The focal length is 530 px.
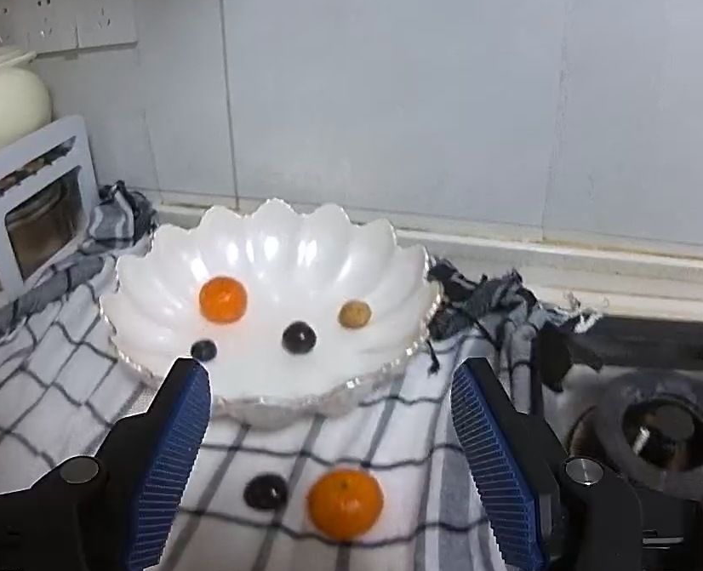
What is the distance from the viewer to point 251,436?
14.72 inches

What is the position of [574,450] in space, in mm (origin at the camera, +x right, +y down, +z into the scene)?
(159, 121, 340)

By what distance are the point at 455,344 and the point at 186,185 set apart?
0.354 m

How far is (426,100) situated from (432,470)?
1.080 feet

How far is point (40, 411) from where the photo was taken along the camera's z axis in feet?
1.223

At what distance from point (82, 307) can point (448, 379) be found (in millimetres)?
354

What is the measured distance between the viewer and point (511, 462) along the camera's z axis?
3.33 inches

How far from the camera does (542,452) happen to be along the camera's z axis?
0.087 m

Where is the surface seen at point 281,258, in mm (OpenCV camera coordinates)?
(-71, -27, 531)

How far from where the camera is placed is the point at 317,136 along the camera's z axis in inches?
20.36

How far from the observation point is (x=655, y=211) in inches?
18.83

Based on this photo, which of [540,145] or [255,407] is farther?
[540,145]

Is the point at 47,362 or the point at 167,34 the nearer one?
the point at 47,362

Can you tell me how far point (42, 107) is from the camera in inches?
19.06

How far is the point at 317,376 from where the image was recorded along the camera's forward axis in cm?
41.8

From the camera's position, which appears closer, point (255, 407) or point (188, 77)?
point (255, 407)

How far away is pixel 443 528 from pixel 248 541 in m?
0.121
